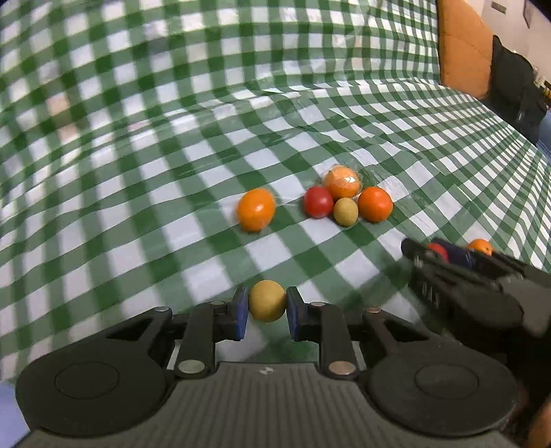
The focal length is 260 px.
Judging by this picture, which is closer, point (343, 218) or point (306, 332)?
point (306, 332)

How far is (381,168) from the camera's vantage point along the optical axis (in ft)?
0.982

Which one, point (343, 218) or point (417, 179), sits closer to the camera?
point (343, 218)

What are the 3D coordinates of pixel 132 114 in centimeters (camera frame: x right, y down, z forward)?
(-22.2, -18.7, 34.5)

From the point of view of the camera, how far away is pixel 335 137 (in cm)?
33.2

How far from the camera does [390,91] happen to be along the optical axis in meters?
0.461

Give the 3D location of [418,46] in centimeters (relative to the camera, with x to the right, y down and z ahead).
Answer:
(44.2, -54.2, 51.1)

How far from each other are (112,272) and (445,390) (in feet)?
0.799

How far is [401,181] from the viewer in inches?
11.36

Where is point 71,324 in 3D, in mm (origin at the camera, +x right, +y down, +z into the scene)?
(-175, 83, 166)

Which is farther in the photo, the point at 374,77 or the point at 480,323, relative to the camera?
the point at 374,77

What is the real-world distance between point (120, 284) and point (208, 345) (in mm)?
167

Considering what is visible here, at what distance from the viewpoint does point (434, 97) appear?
51.4 centimetres

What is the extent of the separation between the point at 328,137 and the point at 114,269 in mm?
303

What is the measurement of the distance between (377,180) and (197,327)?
0.276 m

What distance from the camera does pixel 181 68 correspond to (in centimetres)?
34.0

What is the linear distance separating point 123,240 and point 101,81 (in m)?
0.272

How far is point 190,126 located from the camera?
1.063 feet

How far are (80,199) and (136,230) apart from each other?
4.26 inches

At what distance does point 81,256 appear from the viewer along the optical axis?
206 mm

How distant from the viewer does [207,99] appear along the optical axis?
0.386 metres

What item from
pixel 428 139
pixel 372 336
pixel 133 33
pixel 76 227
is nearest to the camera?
pixel 372 336

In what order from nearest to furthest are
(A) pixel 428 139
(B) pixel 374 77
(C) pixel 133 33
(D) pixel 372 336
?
(D) pixel 372 336 < (C) pixel 133 33 < (A) pixel 428 139 < (B) pixel 374 77
